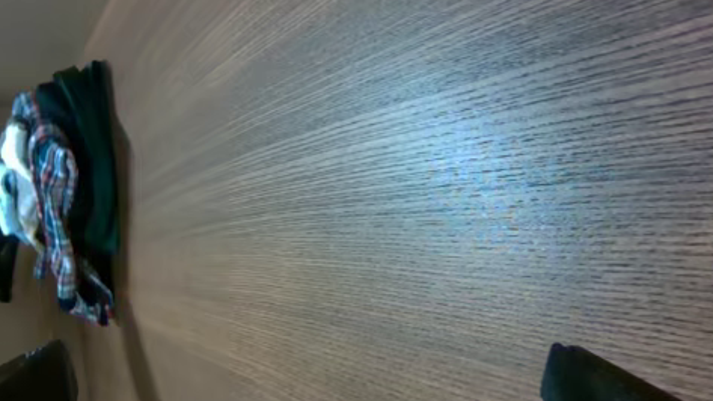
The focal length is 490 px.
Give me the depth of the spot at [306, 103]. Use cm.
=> 25.3
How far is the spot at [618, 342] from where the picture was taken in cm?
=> 14.5
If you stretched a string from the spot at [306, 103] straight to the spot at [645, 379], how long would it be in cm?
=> 18.4
